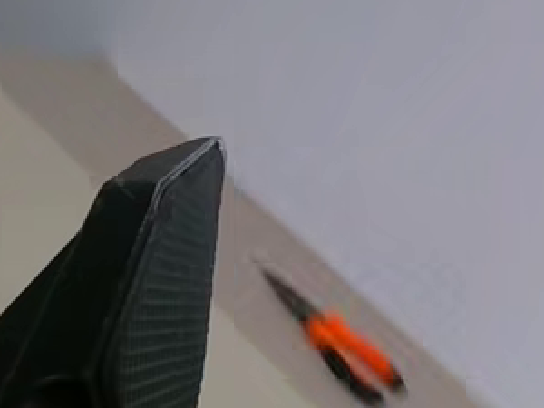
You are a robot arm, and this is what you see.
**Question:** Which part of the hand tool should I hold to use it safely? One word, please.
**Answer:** Handles

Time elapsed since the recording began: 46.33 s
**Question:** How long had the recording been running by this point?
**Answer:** 46.33 seconds

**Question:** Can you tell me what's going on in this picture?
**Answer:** A blurry pair of pliers with orange and black handles lies on a beige and greyish surface beside a pale wall, with a dark ridged gripper finger in the foreground.

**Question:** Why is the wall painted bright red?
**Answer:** It isn't red; the wall is a pale, slightly bluish white.

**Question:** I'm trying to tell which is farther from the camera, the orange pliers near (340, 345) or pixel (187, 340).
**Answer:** orange pliers near (340, 345)

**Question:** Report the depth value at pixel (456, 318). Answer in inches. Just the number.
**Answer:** 26.9

